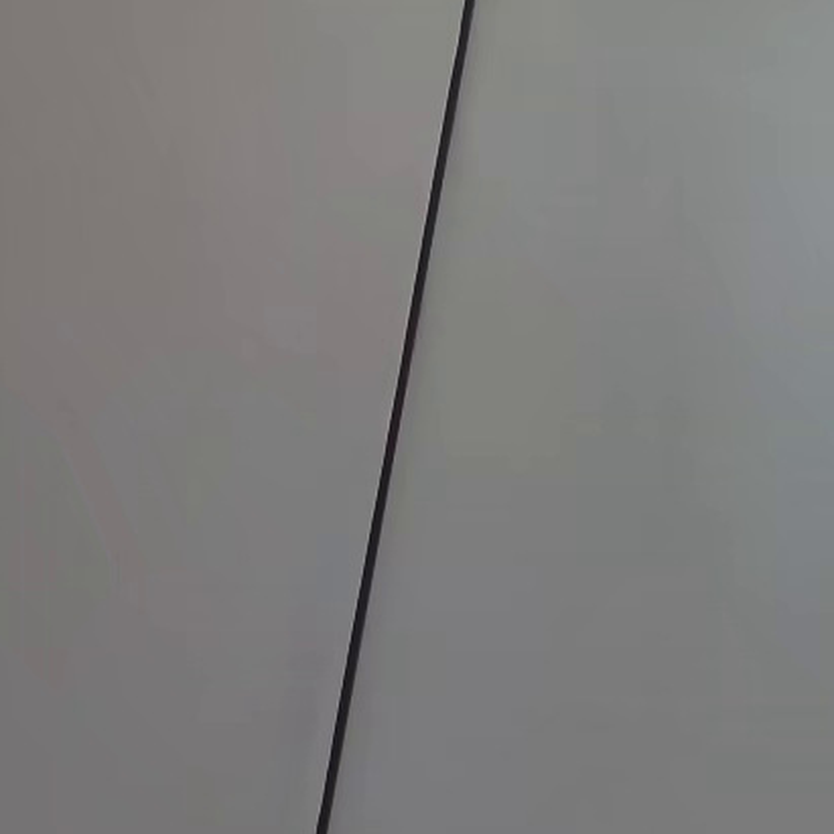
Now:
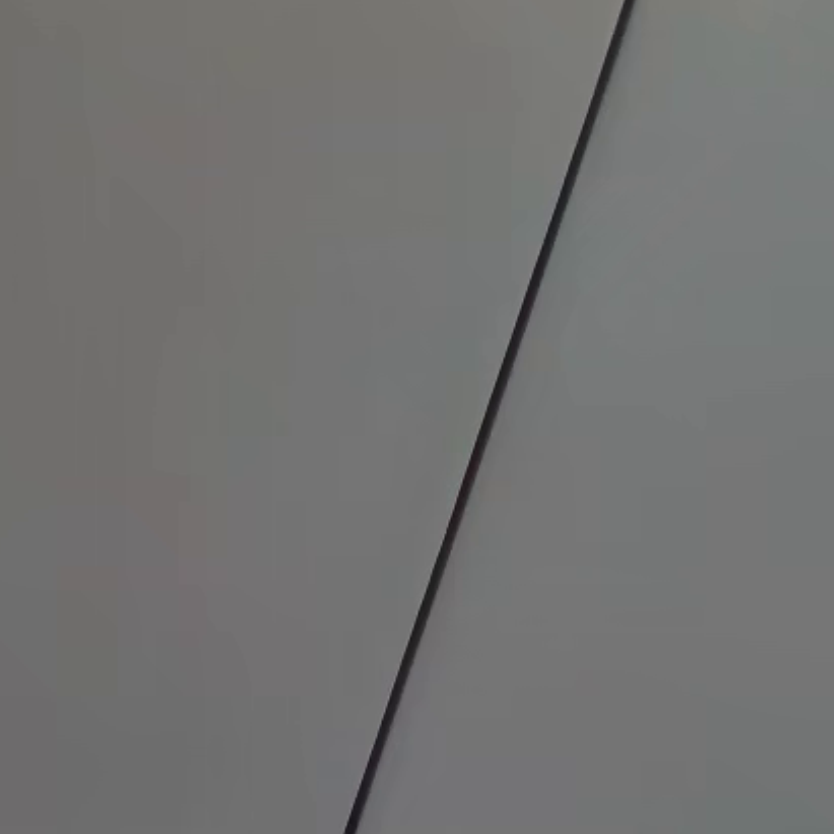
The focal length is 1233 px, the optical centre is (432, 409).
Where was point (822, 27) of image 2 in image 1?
[563, 314]
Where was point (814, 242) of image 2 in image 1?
[594, 492]
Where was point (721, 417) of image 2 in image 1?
[544, 662]
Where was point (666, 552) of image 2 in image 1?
[518, 802]
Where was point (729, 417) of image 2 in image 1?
[551, 661]
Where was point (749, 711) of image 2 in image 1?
out of view
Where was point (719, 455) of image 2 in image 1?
[549, 699]
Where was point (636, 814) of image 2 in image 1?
out of view
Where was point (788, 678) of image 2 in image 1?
out of view
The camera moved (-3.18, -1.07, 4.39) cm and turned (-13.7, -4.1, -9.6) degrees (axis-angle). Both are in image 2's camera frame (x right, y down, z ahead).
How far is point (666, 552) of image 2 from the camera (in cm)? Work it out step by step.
Same point in image 1: (518, 802)
Lens distortion: small
Without the rotation = (518, 802) rotated by (13.7, 4.1, 9.6) degrees = (561, 513)
Shift in x = 561 − 666 = -105 px
Pixels from centre = 561 − 432 = 129 px
Depth = (focal length × move right − pixels from centre × move ahead) ÷ shift = (1233 × (-3.18) − 129 × 4.39) ÷ (-105) = (-3920.94 − 566.31) ÷ (-105) = -4487.25 ÷ (-105) = 42.7 cm
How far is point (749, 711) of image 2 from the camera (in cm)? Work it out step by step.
Same point in image 1: out of view, so can't triangulate
Depth by eye ≈ 44.3 cm
